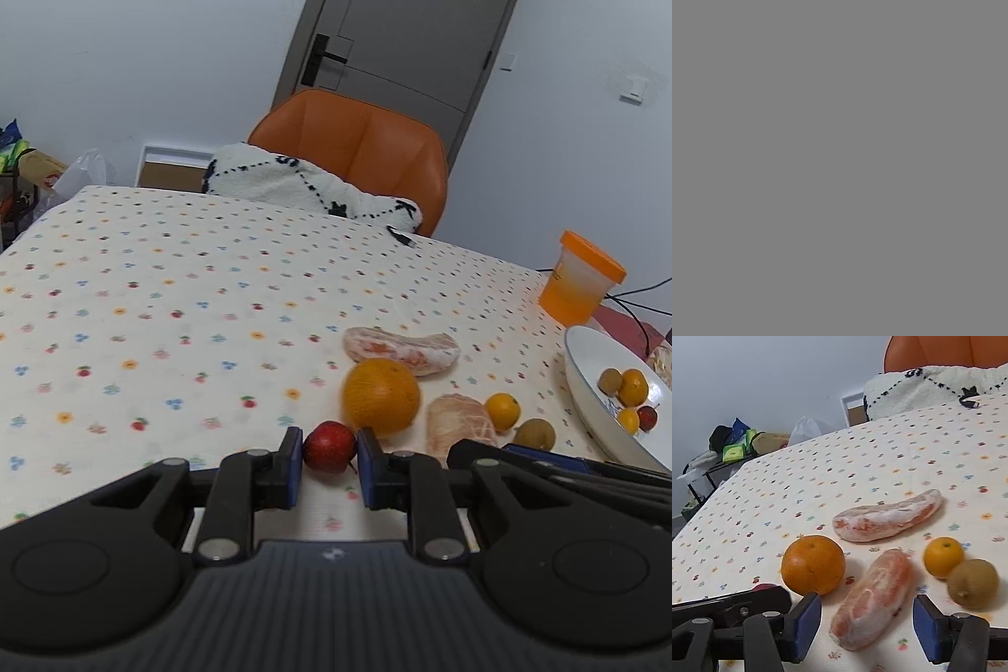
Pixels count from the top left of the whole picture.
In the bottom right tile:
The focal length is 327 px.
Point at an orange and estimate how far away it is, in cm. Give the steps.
Position in the image: (814, 565)
Edge pixels: (780, 566), (845, 564)
Size in the image = √((845 - 780)² + (566 - 564)²) = 65 px
Actual size ≈ 4.2 cm
Distance from the camera = focal length × actual size / size in the image = 327 × 4.2 / 65 = 21.1 cm
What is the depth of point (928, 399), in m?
0.742
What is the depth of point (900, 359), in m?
0.813
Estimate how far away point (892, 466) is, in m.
0.332
